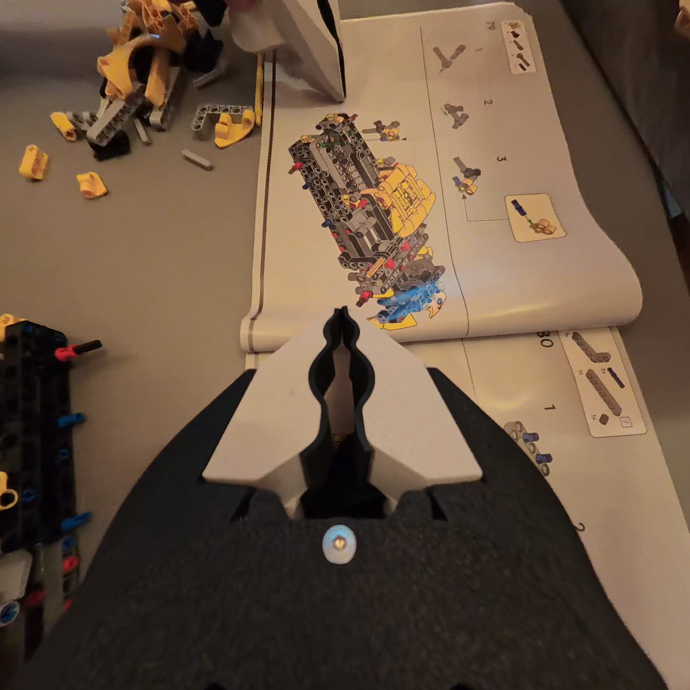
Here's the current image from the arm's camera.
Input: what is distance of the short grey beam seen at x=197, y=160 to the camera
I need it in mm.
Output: Approx. 192 millimetres
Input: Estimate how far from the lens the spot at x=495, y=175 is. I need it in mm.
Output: Approx. 176 millimetres
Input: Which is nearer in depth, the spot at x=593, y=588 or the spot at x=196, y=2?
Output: The spot at x=593, y=588
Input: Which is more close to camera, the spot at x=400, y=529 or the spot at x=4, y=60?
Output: The spot at x=400, y=529
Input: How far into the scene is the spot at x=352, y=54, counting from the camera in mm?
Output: Approx. 215 millimetres
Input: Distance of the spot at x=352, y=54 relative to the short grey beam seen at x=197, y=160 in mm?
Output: Approx. 141 millimetres
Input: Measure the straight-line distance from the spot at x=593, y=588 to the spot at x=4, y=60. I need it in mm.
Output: Approx. 461 millimetres
